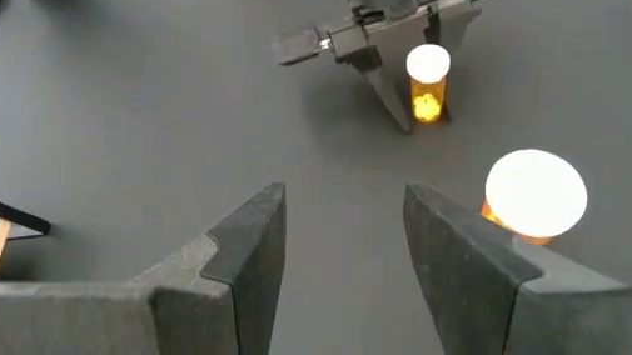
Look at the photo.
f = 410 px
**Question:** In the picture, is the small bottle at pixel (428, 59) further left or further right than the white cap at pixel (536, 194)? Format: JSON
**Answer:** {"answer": "left"}

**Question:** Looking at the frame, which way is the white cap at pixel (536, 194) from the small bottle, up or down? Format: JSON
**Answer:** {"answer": "down"}

